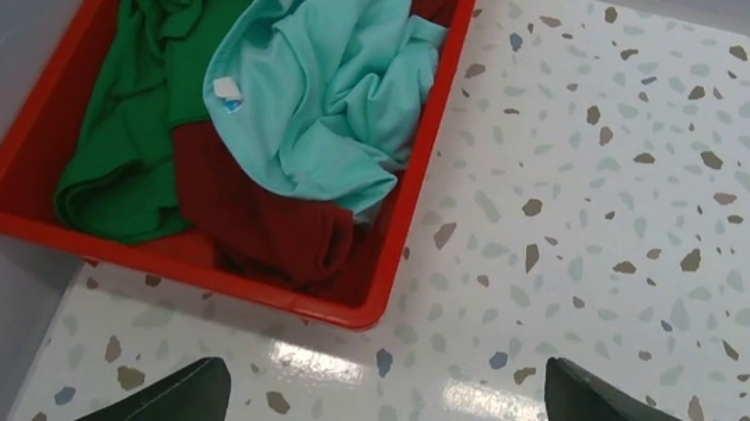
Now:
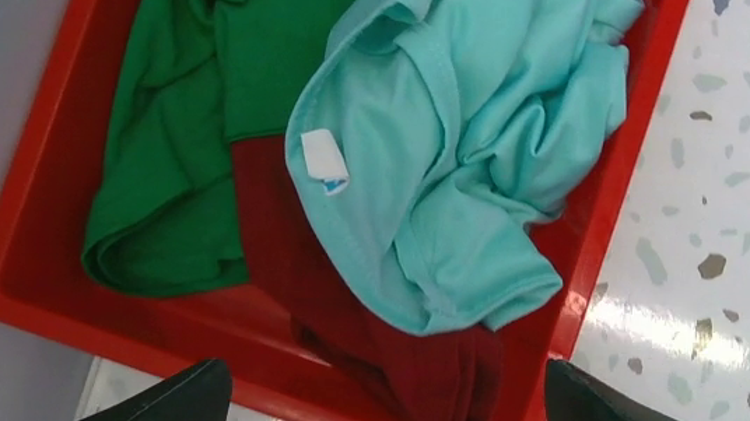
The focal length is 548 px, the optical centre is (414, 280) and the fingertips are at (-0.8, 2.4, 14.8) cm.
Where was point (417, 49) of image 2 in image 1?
[285, 27]
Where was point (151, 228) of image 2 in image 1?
[110, 193]
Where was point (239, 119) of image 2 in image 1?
[179, 110]
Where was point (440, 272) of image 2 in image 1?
[311, 175]
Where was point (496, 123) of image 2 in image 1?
[345, 81]
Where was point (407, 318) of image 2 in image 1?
[282, 188]
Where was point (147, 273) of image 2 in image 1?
[105, 228]
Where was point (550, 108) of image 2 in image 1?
[382, 76]
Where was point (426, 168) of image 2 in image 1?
[296, 101]
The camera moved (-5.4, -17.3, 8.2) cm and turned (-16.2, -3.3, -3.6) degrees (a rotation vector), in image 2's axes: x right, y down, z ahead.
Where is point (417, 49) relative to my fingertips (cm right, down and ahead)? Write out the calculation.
In image 1: (285, 27)
Lens distortion: small
With the camera's turn undone = (285, 27) rotated by (16.2, 3.3, 3.6) degrees = (320, -200)
Parallax in y = -200 - 49 = -249 px
Pixels from centre = -200 - 280 = -480 px
Depth = (focal length * move down - pixels from centre * move ahead) / parallax = (548 * (-17.3) - (-480) * 8.2) / (-249) = (-9480.4 - (-3936)) / (-249) = -5544.4 / (-249) = 22.3 cm
Right of the camera = (x - centre x) * depth / focal length = (417 - 414) * 22.3 / 548 = 0.1 cm
Down from the camera = (y - centre y) * depth / focal length = (49 - 280) * 22.3 / 548 = -9.4 cm
Offset = (right, down, depth) - fingertips = (0.1, -9.4, 22.3) - (-0.8, 2.4, 14.8) = (0.9, -11.8, 7.5) cm
Between the fingers? no
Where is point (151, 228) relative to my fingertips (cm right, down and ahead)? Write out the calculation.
In image 1: (110, 193)
Lens distortion: small
With the camera's turn undone = (110, 193) rotated by (16.2, 3.3, 3.6) degrees = (135, 7)
Parallax in y = 7 - 228 = -221 px
Pixels from centre = 7 - 280 = -273 px
Depth = (focal length * move down - pixels from centre * move ahead) / parallax = (548 * (-17.3) - (-273) * 8.2) / (-221) = (-9480.4 - (-2238.6)) / (-221) = -7241.8 / (-221) = 32.8 cm
Right of the camera: about -15.9 cm
Down from the camera: about -3.1 cm
Offset = (right, down, depth) - fingertips = (-15.9, -3.1, 32.8) - (-0.8, 2.4, 14.8) = (-15.1, -5.5, 18.0) cm
Between the fingers? no
